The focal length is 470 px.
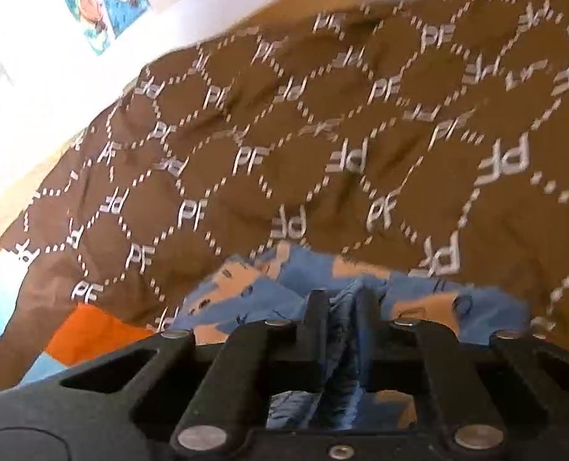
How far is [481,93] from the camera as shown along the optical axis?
315mm

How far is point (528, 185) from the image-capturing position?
214 millimetres

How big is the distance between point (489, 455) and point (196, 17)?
2.476ft

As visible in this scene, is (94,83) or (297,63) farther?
(94,83)

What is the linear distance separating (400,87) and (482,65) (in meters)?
0.079

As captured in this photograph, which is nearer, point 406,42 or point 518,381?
point 518,381

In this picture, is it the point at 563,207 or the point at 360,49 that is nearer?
the point at 563,207

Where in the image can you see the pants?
[249, 290]

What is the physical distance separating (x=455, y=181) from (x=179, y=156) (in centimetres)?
30.0

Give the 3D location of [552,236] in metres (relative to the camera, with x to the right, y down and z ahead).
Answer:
(0.127, 0.005, 0.198)

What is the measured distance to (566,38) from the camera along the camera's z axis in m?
0.289

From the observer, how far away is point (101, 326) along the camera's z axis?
40.3 centimetres

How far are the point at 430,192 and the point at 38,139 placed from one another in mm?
1336

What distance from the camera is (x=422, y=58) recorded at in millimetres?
395

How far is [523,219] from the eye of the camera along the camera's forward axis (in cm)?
21.2

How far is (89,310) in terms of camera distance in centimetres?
41.4

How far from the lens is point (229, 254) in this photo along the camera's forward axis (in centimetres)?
39.8

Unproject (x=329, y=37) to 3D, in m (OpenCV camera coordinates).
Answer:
(0.044, -0.200, 0.457)
